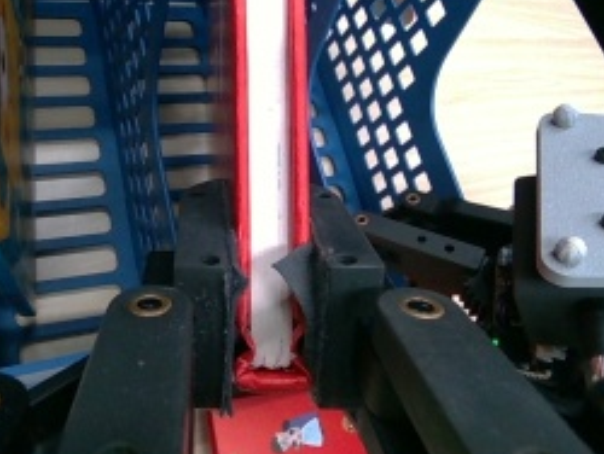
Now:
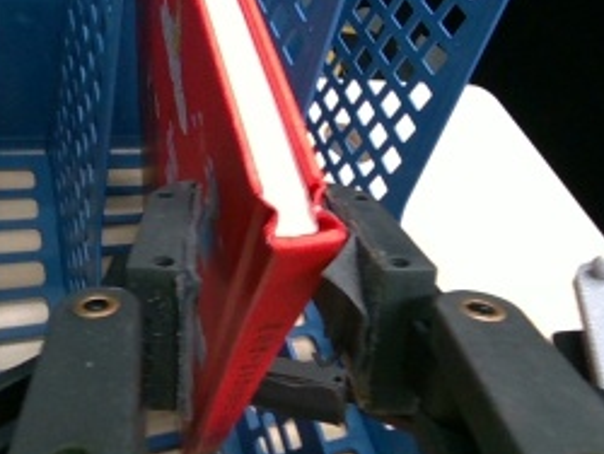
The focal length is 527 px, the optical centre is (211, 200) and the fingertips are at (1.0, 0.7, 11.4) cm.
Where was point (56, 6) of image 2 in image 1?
out of view
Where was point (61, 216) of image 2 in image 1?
[109, 63]
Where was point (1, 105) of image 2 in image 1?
out of view
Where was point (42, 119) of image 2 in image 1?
out of view
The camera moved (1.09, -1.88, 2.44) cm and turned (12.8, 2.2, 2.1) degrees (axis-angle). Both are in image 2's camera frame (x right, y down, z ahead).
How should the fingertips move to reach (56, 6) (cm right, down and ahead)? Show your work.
Same point in image 1: out of view, so can't triangulate
Depth ~ 27.6 cm
Right of the camera ~ -8.2 cm
Down from the camera ~ -10.3 cm
Offset = (right, down, depth) - fingertips = (-8.2, -10.3, 27.6) - (1.0, 0.7, 11.4) = (-9.2, -11.0, 16.2) cm
If I closed now, would that point be between the fingertips? no
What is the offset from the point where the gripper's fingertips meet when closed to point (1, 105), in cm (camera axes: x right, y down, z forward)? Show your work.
Same point in image 1: out of view, so can't triangulate
Depth ~ 32.6 cm
Right of the camera ~ -13.1 cm
Down from the camera ~ -6.0 cm
Offset = (right, down, depth) - fingertips = (-13.1, -6.0, 32.6) - (1.0, 0.7, 11.4) = (-14.1, -6.7, 21.2) cm
If I closed now, would that point be between the fingertips? no
